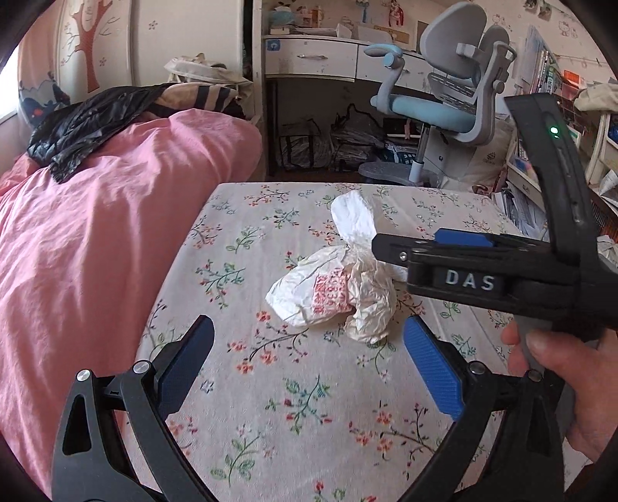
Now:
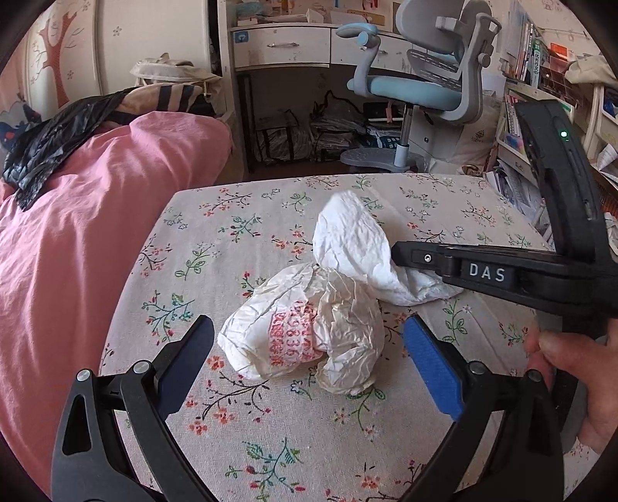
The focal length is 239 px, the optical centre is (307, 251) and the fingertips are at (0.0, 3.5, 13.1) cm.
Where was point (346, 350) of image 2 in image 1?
[370, 304]
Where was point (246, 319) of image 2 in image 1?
[292, 281]
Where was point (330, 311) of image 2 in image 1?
[359, 276]
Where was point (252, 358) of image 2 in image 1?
[299, 307]
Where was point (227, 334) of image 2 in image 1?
[276, 293]
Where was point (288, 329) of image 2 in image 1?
[329, 287]
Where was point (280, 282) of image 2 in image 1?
[319, 257]
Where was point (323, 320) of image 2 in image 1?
[355, 281]
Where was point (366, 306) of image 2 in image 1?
[384, 277]
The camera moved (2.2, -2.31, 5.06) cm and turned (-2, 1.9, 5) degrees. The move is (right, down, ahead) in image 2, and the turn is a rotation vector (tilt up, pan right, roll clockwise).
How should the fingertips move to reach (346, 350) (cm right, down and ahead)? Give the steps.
Match in image 1: (370, 304)
Lens distortion: small
With the camera's turn undone = (370, 304) rotated by (2, -1.9, -5) degrees = (365, 290)
Shift in y = 290 − 350 = -60 px
Pixels from centre = 290 − 251 = 39 px
Depth = (focal length × move down − pixels from centre × move ahead) / shift = (239 × (-2.31) − 39 × 5.06) / (-60) = (-552.09 − 197.34) / (-60) = -749.43 / (-60) = 12.5 cm
Right of the camera ≈ 2.2 cm
Down from the camera ≈ 5.6 cm
Offset = (right, down, depth) − fingertips = (2.2, 5.6, 12.5) − (0.0, 3.5, 13.1) = (2.2, 2.1, -0.6) cm
Between the fingers? no
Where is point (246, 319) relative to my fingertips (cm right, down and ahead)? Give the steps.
Match in image 1: (292, 281)
Lens distortion: small
With the camera's turn undone = (292, 281) rotated by (2, -1.9, -5) degrees = (286, 274)
Shift in y = 274 − 319 = -45 px
Pixels from centre = 274 − 251 = 23 px
Depth = (focal length × move down − pixels from centre × move ahead) / shift = (239 × (-2.31) − 23 × 5.06) / (-45) = (-552.09 − 116.38) / (-45) = -668.47 / (-45) = 14.9 cm
Right of the camera ≈ -4.0 cm
Down from the camera ≈ 4.5 cm
Offset = (right, down, depth) − fingertips = (-4.0, 4.5, 14.9) − (0.0, 3.5, 13.1) = (-4.0, 1.0, 1.8) cm
Between the fingers? maybe
